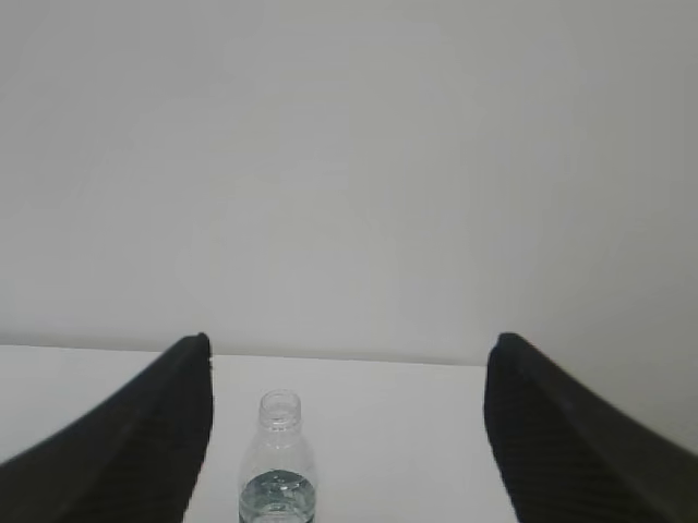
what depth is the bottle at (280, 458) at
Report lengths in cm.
38.8 centimetres

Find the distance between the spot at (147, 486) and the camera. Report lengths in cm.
8.6 centimetres

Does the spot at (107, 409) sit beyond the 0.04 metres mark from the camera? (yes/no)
Yes

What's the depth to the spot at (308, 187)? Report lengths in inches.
24.7 inches

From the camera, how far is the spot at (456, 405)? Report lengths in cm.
65.5 centimetres

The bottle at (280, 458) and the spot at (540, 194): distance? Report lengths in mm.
416 millimetres

